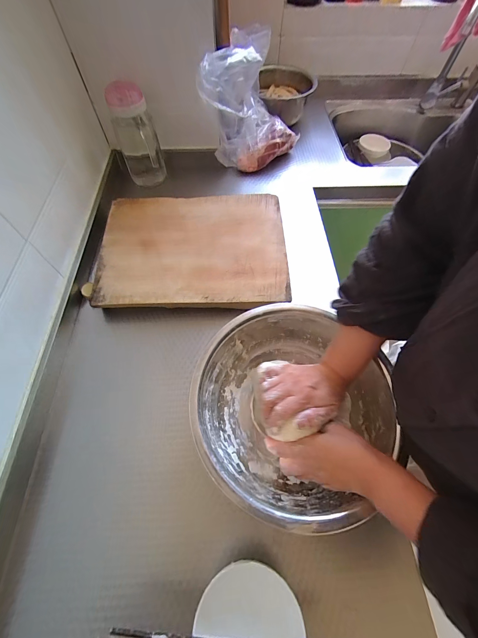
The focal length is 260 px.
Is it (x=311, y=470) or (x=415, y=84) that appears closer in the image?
(x=311, y=470)

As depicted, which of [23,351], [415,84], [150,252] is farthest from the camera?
[415,84]

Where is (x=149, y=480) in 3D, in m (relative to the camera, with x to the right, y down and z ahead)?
(-0.135, 0.242, 0.390)

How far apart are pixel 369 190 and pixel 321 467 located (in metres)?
0.726

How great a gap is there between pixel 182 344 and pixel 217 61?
22.68 inches

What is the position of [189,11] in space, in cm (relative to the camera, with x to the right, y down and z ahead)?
(-11.4, -71.3, 60.2)

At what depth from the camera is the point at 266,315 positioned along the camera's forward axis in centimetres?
42.4

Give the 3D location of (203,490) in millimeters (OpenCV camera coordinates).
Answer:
(-52, 252, 382)

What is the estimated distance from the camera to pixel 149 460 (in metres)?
0.400

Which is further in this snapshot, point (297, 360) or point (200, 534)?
point (297, 360)

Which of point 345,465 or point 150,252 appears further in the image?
point 150,252

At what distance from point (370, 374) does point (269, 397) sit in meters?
0.178

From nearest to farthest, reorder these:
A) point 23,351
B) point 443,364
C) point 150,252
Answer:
point 443,364 < point 23,351 < point 150,252

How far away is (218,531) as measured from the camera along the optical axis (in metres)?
0.355

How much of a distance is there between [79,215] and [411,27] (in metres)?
1.251

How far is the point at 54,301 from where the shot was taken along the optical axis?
46.5cm

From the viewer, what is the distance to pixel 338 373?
1.167 feet

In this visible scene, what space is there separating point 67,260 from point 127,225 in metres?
0.146

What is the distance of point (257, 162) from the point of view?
70.7 cm

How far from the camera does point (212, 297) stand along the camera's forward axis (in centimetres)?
49.4

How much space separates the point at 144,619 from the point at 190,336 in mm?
377

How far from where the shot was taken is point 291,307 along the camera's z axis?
1.395ft

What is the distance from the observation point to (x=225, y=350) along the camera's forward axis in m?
0.416
